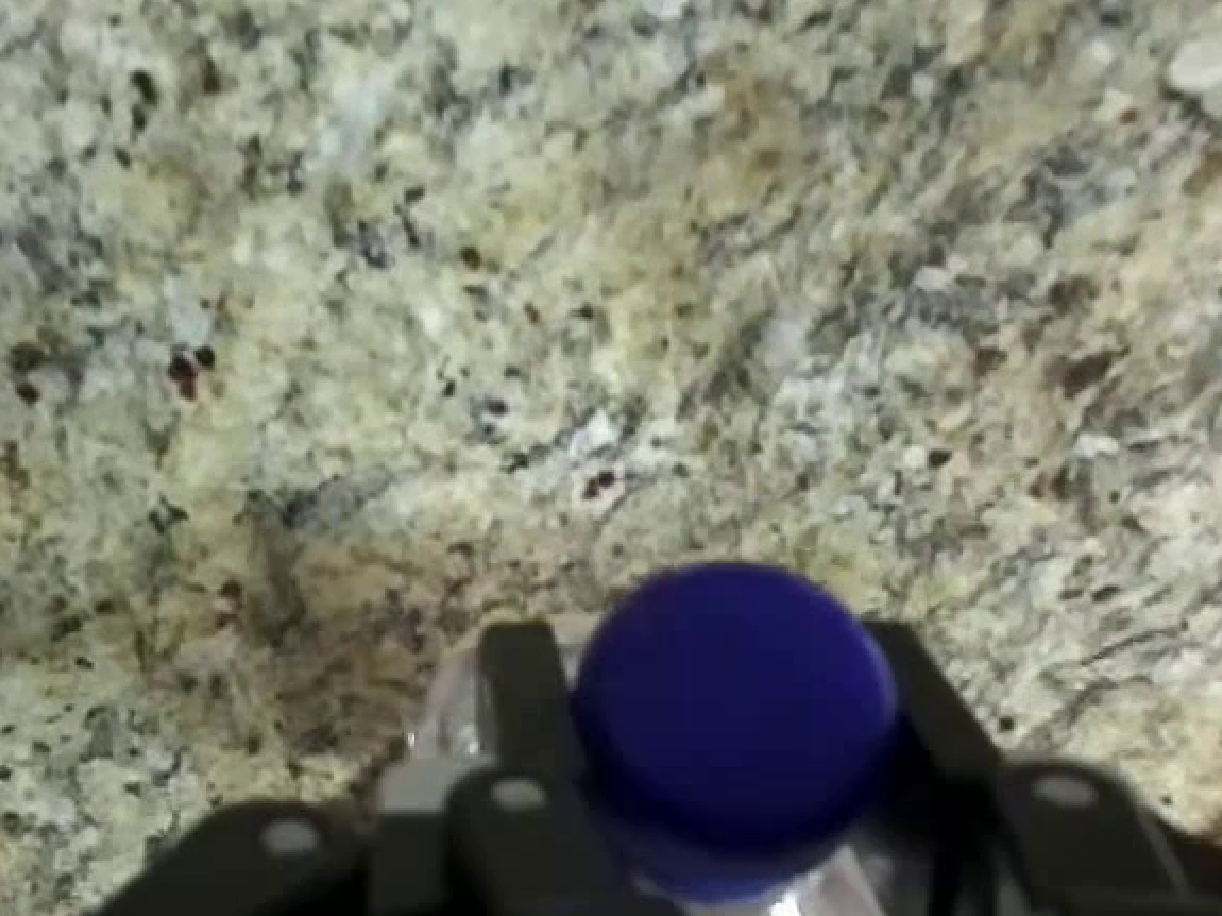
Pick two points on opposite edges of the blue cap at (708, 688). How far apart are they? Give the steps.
Real size ≈ 2.9 cm
Opposite edges: (637, 587), (825, 855)
Apparent size = √((825 - 637)² + (855 - 587)²) = 327 px
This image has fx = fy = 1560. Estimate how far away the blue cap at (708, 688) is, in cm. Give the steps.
Depth = focal length × real size / apparent size = 1560 × 2.9 / 327 = 13.8 cm
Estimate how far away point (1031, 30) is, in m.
0.240
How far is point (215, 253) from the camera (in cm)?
25.7
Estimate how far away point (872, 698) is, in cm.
13.9
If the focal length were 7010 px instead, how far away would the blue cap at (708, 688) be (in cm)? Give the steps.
Depth = focal length × real size / apparent size = 7010 × 2.9 / 327 = 62.2 cm
